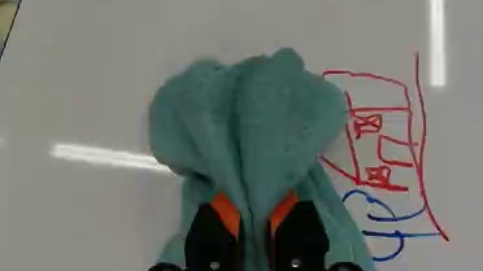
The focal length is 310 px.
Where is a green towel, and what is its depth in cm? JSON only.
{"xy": [244, 130], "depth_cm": 17.5}
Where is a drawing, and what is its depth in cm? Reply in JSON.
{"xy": [379, 160], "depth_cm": 24.5}
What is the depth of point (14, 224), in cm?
23.0
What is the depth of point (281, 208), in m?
0.158
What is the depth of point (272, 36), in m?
0.276
